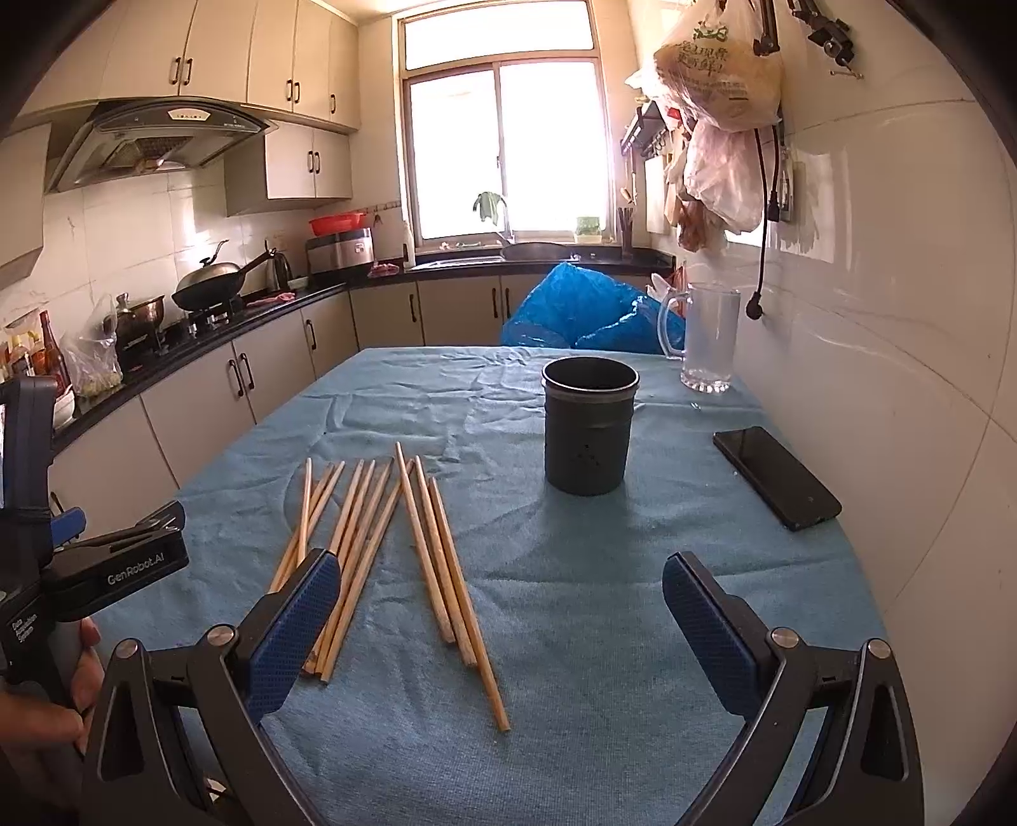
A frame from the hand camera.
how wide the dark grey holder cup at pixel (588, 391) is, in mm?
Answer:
70 millimetres
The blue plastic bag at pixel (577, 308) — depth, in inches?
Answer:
34.8 inches
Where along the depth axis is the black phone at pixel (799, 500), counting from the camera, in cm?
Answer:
28.0 centimetres
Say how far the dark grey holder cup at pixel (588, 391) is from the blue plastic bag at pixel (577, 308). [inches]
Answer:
26.6 inches
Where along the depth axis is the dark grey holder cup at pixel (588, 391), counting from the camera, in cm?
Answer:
28.0 centimetres
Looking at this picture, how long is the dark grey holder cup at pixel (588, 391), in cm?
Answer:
12.5 centimetres
